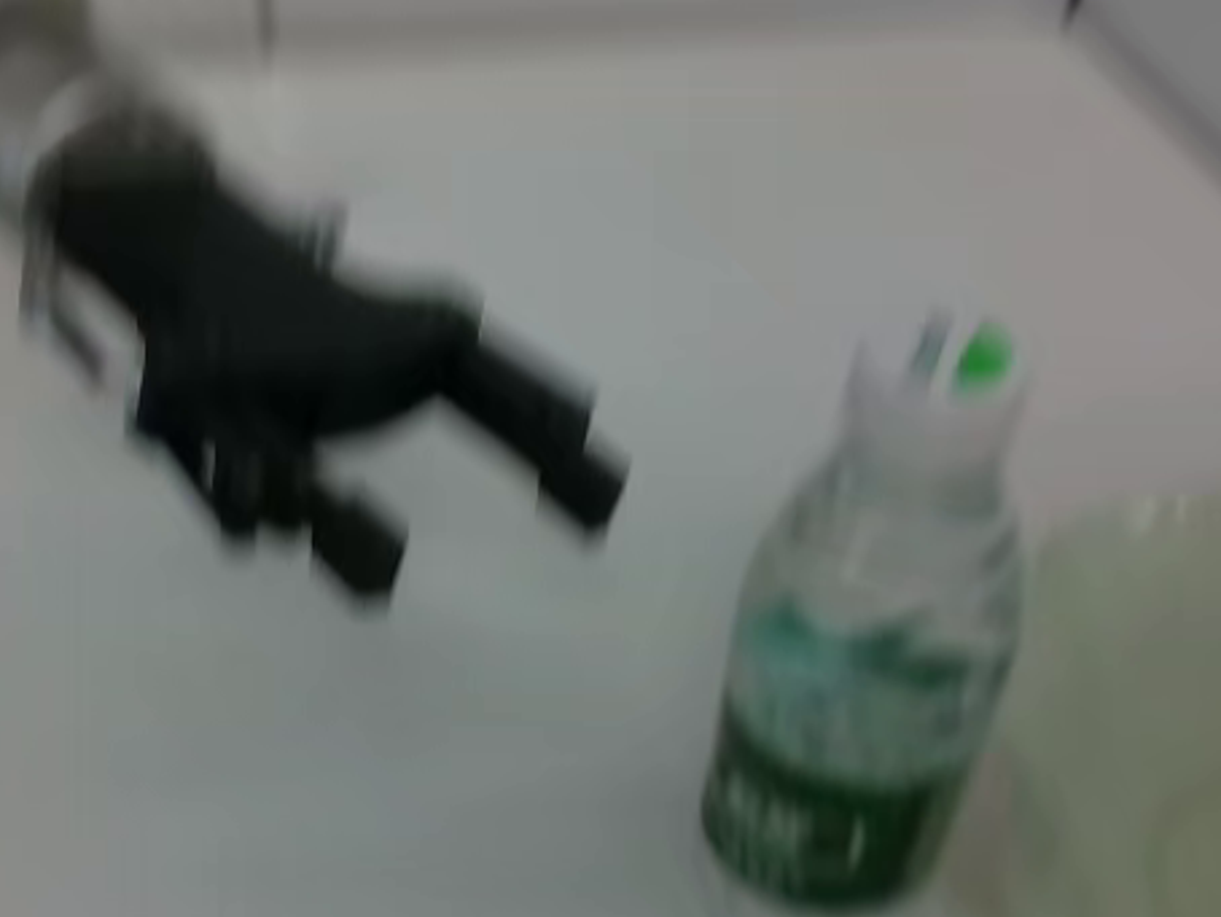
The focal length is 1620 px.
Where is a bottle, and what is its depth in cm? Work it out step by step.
Pixel: (878, 603)
Endpoints: (742, 596), (1015, 644)
Span in pixels = sqrt((1015 - 742)^2 + (644 - 596)^2) = 277 px
Physical span: about 5.6 cm
Depth = focal length * physical span / span in pixels = 1620 * 5.6 / 277 = 32.8 cm
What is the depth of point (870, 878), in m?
0.377
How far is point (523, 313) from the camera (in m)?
0.609
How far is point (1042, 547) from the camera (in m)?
0.499
